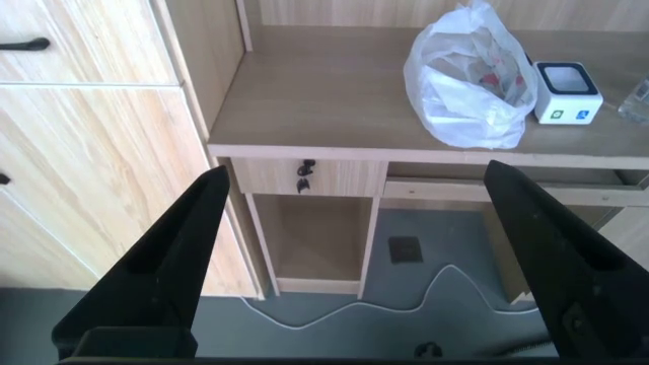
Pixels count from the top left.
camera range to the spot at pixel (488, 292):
103 centimetres
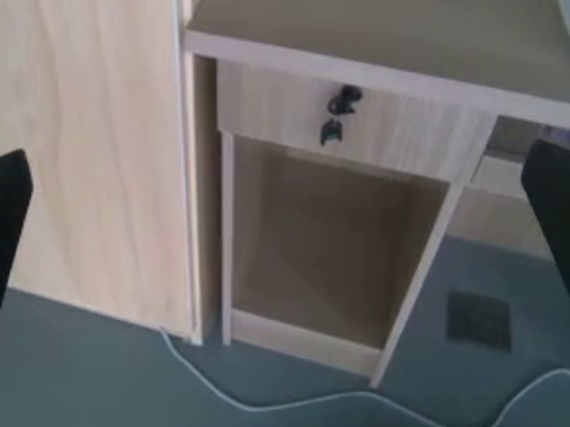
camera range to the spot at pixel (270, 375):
107 centimetres
